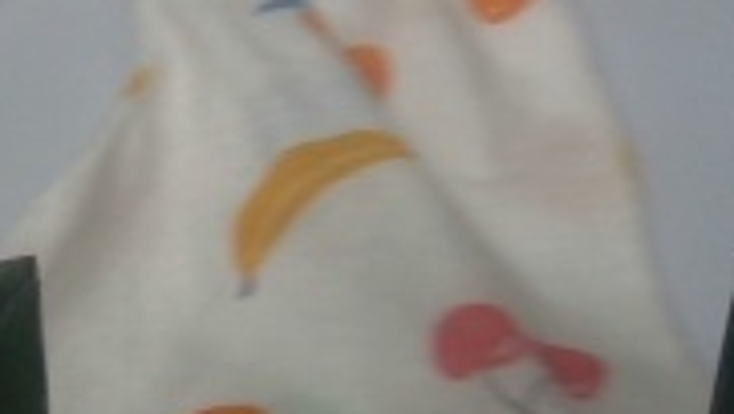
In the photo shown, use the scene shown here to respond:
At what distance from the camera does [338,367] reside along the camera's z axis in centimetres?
17.1

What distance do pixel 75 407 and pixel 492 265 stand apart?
0.289 ft

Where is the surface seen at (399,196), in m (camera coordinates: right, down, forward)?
(0.006, -0.002, 0.184)

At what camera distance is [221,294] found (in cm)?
18.2

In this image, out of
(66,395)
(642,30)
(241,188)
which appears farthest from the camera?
(642,30)

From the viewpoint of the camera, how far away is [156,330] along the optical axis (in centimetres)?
17.8

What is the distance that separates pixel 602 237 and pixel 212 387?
0.084m

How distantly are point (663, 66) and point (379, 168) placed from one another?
73 mm

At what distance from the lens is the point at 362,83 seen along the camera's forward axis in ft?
0.688

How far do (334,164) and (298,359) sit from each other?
0.043m

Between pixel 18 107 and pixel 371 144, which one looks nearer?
pixel 371 144

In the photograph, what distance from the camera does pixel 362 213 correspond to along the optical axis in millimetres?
185

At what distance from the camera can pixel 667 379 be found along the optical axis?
0.543ft

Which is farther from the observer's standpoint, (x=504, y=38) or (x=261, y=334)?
(x=504, y=38)

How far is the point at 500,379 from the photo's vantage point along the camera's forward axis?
16.7 cm

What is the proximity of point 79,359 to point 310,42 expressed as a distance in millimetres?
93

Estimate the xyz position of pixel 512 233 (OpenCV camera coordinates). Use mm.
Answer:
(30, 6, 187)

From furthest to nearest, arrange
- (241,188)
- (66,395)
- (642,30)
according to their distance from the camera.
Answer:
(642,30) > (241,188) > (66,395)

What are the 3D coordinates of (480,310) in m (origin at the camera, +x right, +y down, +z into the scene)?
(0.022, 0.020, 0.173)

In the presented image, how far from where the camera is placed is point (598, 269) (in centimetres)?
18.0

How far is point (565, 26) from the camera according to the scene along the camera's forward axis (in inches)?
8.64

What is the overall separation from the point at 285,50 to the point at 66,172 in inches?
2.37

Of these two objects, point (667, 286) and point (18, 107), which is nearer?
point (667, 286)
